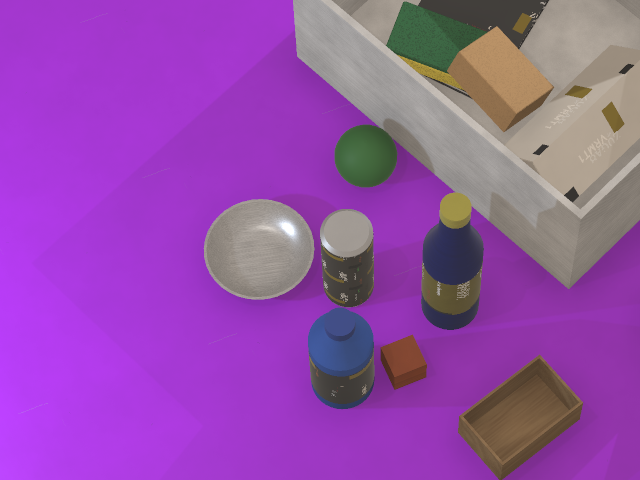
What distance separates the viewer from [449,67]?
243.5 centimetres

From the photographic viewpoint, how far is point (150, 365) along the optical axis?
237.0 cm

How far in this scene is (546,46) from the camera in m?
2.51

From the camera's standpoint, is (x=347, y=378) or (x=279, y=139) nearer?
(x=347, y=378)

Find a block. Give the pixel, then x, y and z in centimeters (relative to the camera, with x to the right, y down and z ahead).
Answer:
(403, 362), at (8.4, 12.4, 232.6)

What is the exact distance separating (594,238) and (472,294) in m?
0.14

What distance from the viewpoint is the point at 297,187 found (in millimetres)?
2452

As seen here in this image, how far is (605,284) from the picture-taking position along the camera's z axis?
2394 mm

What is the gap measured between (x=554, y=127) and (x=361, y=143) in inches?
7.90

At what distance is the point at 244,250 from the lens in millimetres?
2418

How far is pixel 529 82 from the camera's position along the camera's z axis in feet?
7.93

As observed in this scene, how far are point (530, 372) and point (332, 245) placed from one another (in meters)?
0.24

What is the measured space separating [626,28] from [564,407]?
45.0 centimetres

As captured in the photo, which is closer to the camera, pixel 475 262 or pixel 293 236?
pixel 475 262

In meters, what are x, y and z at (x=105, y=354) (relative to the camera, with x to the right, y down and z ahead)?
(-0.222, 0.118, 2.377)

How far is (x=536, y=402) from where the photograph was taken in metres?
2.34

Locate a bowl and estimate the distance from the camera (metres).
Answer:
(259, 249), 2.418 metres

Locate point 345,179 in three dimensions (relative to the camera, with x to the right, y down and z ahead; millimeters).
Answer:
(27, -64, 2424)
